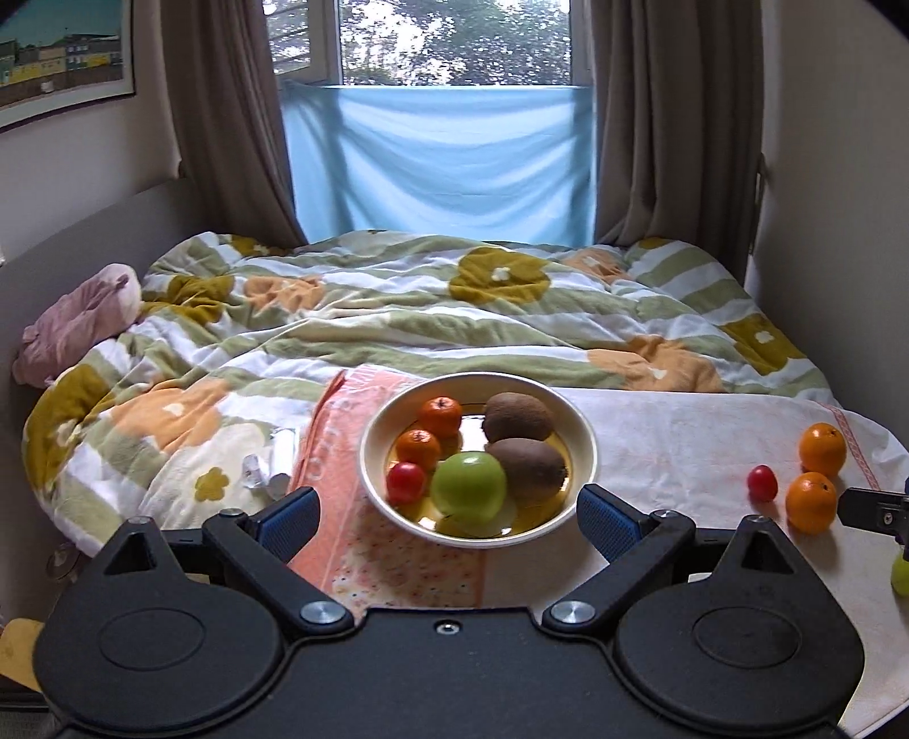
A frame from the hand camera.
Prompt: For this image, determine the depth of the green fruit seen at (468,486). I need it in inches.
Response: 11.5 inches, roughly.

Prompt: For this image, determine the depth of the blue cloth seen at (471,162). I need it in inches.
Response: 54.6 inches, roughly.

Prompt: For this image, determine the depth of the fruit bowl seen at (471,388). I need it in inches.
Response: 16.6 inches, roughly.

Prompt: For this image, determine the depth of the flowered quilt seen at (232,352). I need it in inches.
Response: 35.5 inches, roughly.

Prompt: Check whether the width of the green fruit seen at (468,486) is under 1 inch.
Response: No

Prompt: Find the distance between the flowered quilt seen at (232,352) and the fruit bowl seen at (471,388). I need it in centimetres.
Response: roughly 72.3 centimetres

